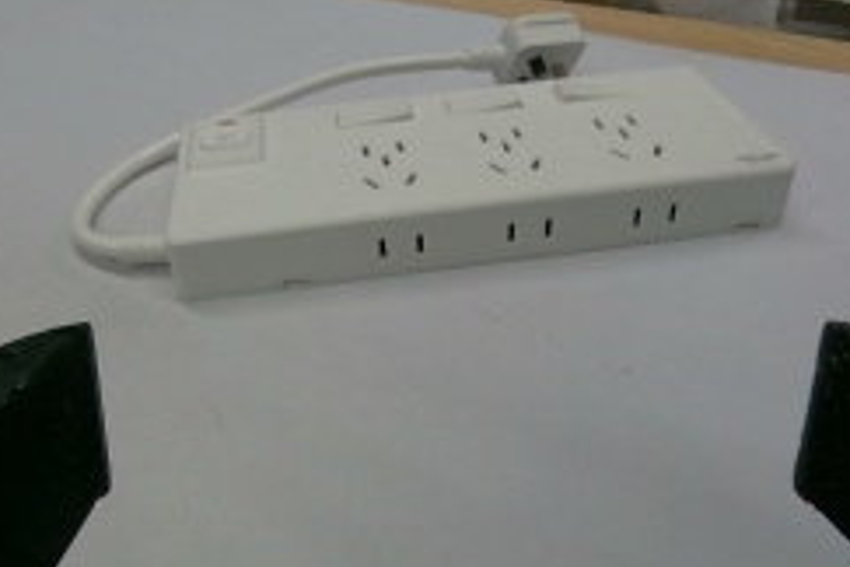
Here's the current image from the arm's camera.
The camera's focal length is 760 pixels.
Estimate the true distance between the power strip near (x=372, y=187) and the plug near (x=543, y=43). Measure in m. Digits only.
0.126
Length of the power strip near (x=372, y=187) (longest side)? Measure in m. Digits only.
0.208
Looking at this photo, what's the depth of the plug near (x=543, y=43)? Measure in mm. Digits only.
331
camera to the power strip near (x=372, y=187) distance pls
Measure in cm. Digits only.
26.0
